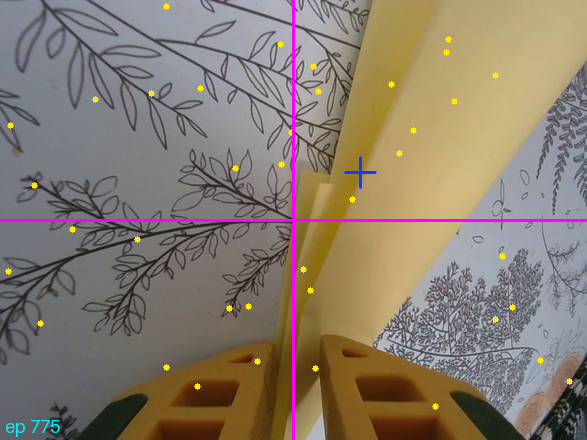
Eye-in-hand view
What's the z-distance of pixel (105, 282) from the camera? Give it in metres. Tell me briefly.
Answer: 0.069 m or so.
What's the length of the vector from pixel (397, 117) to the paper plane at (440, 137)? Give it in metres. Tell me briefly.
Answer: It comes to 0.014 m.
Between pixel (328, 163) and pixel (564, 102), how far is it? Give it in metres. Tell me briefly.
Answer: Approximately 0.126 m.
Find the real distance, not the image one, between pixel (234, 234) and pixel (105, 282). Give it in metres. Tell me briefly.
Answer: The distance is about 0.028 m.
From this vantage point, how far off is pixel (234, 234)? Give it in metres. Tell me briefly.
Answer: That's 0.081 m.
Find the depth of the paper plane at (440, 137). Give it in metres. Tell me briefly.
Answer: The depth is 0.088 m.
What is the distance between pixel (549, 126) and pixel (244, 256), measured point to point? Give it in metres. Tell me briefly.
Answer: That's roughly 0.143 m.
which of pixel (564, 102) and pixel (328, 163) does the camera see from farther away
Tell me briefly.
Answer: Pixel (564, 102) is the farther one.
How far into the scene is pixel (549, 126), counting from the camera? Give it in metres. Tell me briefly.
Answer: About 0.148 m from the camera.
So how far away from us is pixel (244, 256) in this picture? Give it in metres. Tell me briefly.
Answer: Its depth is about 0.084 m.
